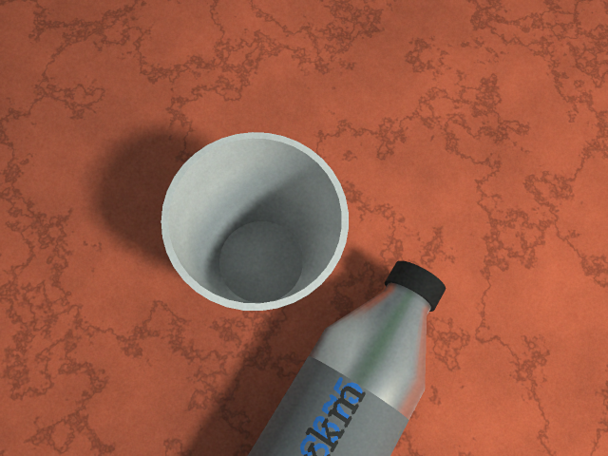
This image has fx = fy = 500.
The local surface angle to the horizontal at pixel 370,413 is 13°.
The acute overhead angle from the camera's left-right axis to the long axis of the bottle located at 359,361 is 58°.
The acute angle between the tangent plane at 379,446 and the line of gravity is 51°.
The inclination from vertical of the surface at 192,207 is 8°.
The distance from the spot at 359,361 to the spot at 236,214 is 0.109 meters.
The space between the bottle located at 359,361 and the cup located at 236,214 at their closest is 0.022 meters.
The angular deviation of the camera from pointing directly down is 16°.
